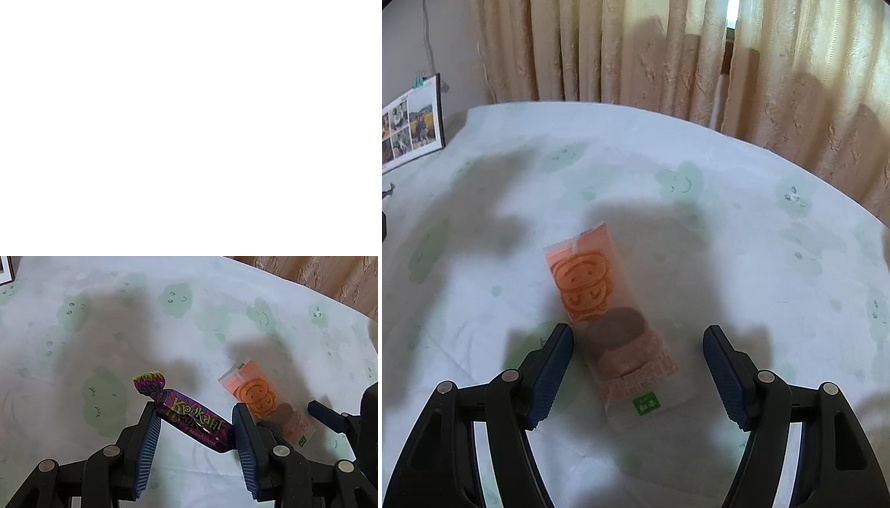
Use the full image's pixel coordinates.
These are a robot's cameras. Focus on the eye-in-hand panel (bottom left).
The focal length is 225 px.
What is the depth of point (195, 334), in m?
0.265
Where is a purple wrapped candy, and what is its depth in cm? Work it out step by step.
Pixel: (194, 419)
Endpoints: (175, 427), (194, 400)
Apparent size = sqrt((194 - 175)^2 + (427 - 400)^2) = 33 px
True size ≈ 1.7 cm
Depth = focal length * true size / apparent size = 225 * 1.7 / 33 = 11.6 cm
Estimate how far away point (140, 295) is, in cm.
28.4
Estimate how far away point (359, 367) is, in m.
0.303
